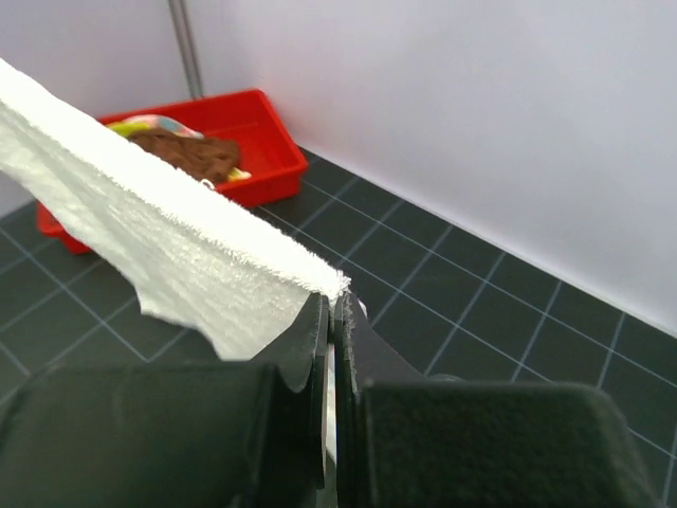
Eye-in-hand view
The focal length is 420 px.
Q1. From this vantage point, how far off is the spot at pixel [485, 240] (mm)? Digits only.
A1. 756

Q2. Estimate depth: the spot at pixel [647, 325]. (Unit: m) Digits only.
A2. 0.656

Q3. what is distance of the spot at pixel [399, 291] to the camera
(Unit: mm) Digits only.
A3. 676

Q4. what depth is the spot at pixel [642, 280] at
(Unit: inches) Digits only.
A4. 25.3

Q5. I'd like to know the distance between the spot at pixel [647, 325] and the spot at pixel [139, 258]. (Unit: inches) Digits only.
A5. 29.9

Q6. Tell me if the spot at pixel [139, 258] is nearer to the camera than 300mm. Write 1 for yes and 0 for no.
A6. 1

